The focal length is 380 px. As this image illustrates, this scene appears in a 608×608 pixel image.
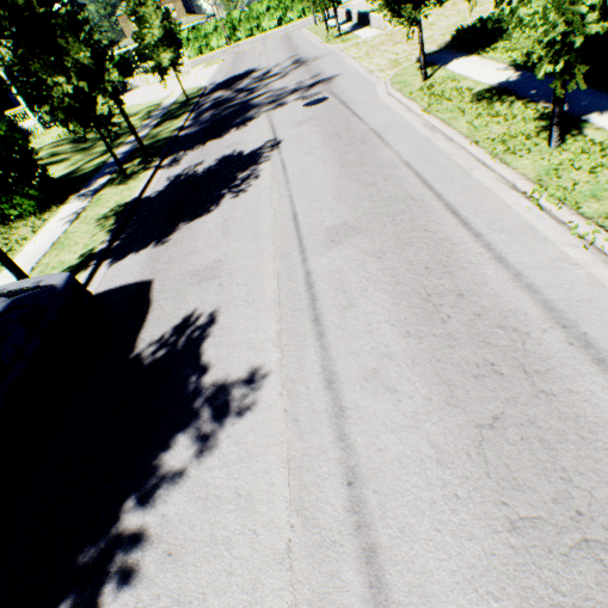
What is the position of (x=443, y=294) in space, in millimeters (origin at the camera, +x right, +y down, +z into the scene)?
(1889, -140, 5142)

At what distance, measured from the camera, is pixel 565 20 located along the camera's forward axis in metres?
4.81

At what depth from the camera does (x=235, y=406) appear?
4.79m

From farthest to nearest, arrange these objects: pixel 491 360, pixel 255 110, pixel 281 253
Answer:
pixel 255 110, pixel 281 253, pixel 491 360

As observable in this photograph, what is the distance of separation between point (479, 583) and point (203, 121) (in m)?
19.8

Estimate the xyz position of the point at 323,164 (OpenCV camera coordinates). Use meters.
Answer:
(0.50, -3.65, 9.73)

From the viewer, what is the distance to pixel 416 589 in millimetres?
3021

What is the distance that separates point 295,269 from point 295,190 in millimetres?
3224

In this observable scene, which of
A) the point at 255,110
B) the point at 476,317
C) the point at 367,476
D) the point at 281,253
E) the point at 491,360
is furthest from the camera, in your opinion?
the point at 255,110

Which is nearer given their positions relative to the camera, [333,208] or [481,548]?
[481,548]

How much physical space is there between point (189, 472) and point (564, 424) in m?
3.78

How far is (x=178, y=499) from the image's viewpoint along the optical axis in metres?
4.13

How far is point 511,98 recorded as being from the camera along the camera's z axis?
900 centimetres

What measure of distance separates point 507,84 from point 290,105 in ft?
27.7

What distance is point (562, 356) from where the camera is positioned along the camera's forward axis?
13.2 feet

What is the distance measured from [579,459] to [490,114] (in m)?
8.14

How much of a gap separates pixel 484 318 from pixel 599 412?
1479mm

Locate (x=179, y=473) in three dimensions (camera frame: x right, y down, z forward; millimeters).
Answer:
(-1365, 1855, 4349)

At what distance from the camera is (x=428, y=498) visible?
343cm

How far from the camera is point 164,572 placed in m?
3.65

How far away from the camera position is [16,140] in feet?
43.4

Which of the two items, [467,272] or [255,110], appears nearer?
[467,272]

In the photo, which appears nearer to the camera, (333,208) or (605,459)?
(605,459)
